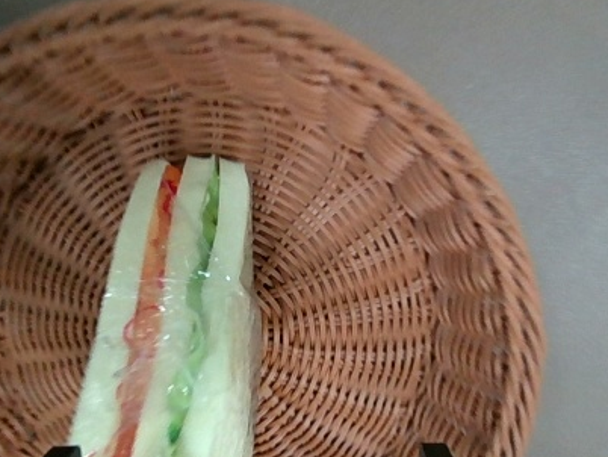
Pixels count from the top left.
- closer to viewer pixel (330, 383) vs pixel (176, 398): pixel (176, 398)
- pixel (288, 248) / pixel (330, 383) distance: 0.068 metres
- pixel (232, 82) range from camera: 0.246 metres
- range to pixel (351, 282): 0.271 metres
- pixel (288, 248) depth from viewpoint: 0.270 metres
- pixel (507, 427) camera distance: 0.237 metres
